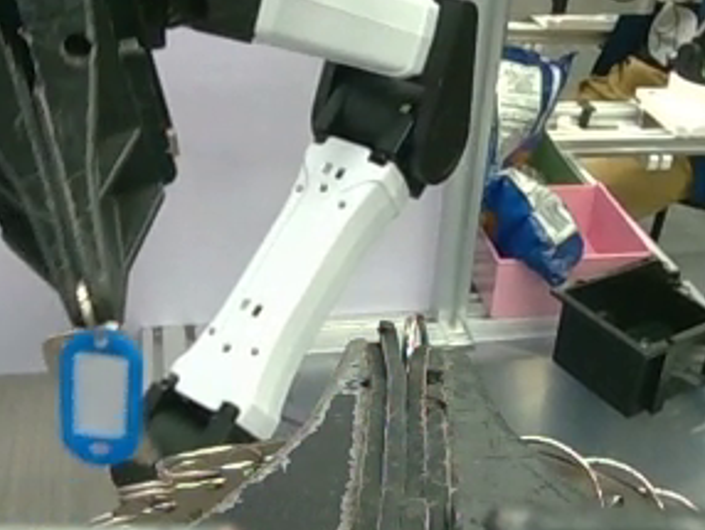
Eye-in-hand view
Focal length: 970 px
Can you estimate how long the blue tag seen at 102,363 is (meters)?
0.036 m
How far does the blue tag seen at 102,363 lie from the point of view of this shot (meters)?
0.250 m
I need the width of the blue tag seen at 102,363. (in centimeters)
2.1 cm
